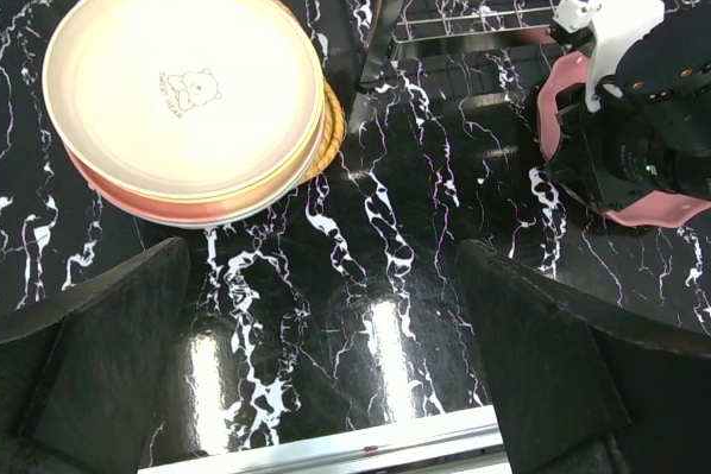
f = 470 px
Operator: Are my finger tips less than 100 millimetres off from the tan plate near 183,82? (Y/N)
Robot: N
